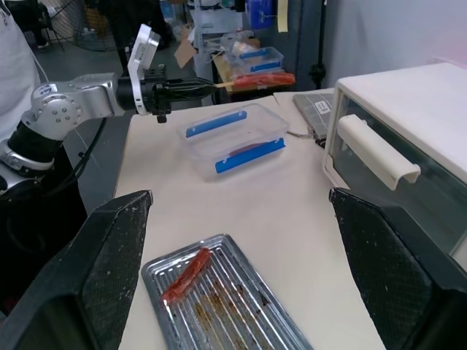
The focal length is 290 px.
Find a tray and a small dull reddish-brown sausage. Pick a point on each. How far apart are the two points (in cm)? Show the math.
Tray: pixel (229, 311), depth ≈ 35.5 cm
Small dull reddish-brown sausage: pixel (176, 291), depth ≈ 36.3 cm
Offset across the image ≈ 7.1 cm
Depth offset = 36.3 − 35.5 = 0.8 cm
Distance = √(offset across the image² + depth offset²) = √(7.1² + 0.8²) = 7.1 cm
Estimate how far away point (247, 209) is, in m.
0.502
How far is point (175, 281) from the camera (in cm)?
37.3
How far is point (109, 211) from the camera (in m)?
0.075
